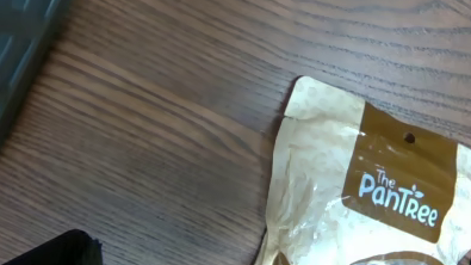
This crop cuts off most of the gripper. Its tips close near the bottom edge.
depth from camera for the tan Pantree pouch
Approx. 214 millimeters
Left or right: which way must the jaws travel to line up with the tan Pantree pouch?
Right
